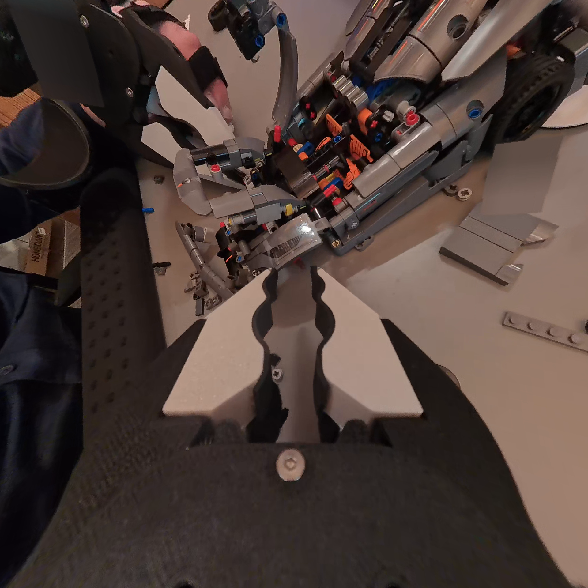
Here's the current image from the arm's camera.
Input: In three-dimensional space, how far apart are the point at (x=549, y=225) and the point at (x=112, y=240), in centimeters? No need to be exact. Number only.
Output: 39
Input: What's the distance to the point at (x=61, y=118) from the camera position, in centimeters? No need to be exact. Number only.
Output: 26
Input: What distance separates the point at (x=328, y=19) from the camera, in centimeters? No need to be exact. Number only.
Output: 27
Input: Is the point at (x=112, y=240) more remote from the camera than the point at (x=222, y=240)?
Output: yes
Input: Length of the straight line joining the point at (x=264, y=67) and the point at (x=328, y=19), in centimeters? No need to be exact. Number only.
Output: 8
